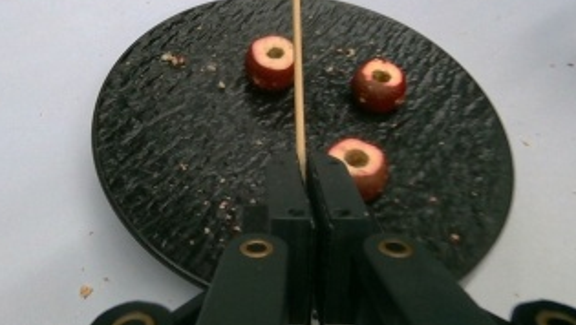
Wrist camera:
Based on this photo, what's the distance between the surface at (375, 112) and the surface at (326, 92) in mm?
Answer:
around 31mm
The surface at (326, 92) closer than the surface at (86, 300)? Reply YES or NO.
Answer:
NO
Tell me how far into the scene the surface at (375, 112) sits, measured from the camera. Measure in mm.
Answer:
around 228mm
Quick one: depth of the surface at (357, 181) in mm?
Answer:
around 177mm
